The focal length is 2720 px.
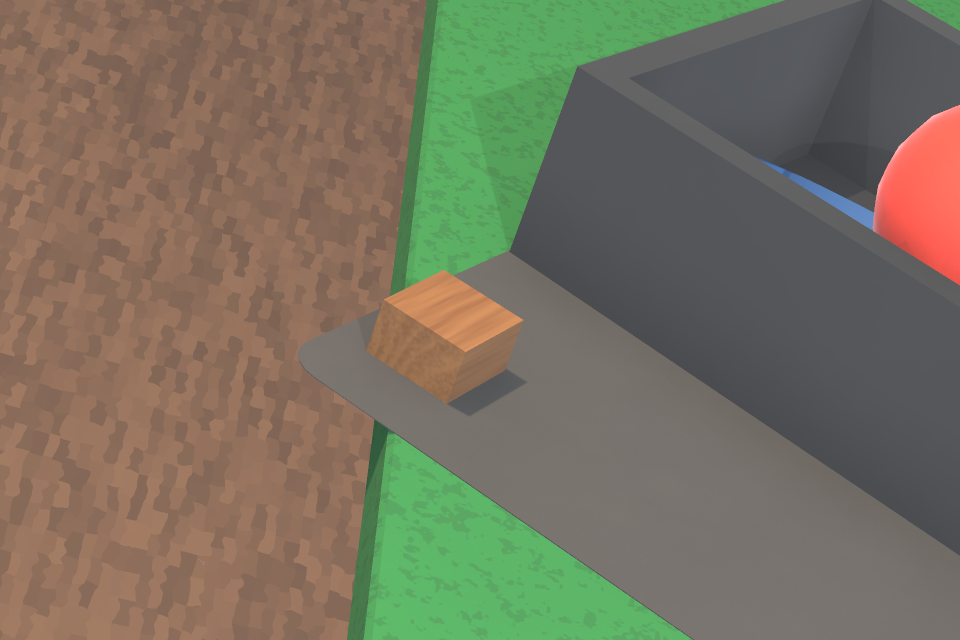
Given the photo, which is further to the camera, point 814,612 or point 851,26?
point 851,26

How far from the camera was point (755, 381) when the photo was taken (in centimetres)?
90.2

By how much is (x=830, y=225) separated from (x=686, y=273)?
59mm

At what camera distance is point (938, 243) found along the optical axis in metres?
0.865

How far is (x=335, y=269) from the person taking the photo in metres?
2.164

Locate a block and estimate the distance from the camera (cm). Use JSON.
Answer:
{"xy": [444, 336], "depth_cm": 84.8}

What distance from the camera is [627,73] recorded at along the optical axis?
3.020ft

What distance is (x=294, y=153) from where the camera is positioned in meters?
2.305

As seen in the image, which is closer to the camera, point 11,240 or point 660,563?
point 660,563

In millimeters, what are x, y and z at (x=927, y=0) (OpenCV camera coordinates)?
(210, -150, 1281)

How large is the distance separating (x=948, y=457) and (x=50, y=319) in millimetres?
1206

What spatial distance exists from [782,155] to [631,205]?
16.9 cm

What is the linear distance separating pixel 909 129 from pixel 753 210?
192 mm

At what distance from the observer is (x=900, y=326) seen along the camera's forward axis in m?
0.864

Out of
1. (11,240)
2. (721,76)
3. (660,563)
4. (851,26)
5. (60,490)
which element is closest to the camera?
(660,563)

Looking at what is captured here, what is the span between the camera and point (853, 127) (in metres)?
1.072

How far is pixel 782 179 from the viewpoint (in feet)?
2.913

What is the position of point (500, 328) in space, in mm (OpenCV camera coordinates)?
(7, 3, 863)
